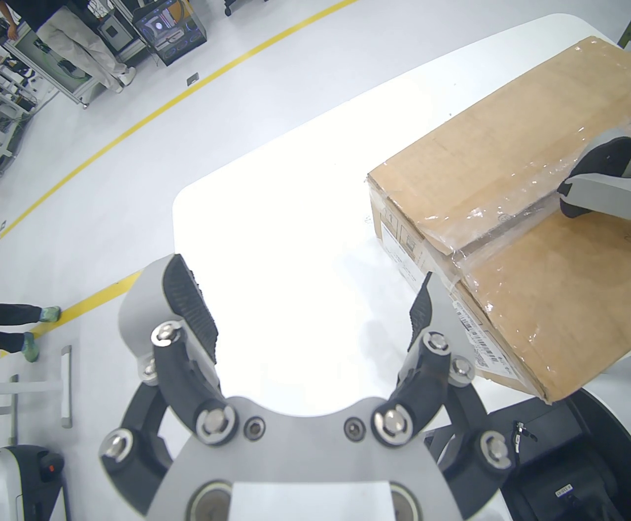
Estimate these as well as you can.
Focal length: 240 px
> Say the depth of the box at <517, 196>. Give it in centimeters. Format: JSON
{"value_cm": 19.1}
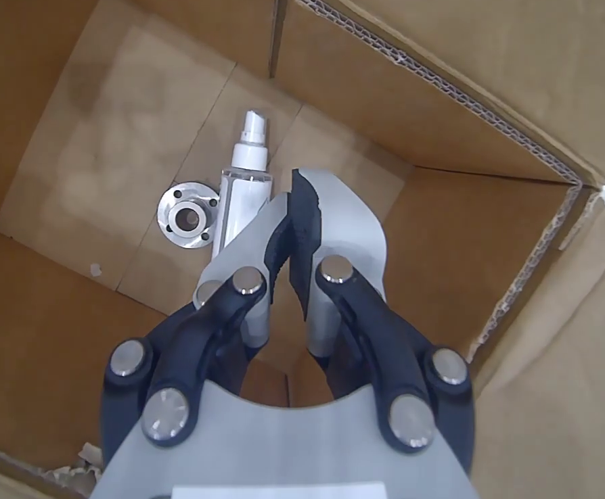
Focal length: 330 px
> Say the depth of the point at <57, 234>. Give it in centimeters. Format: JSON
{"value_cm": 26.1}
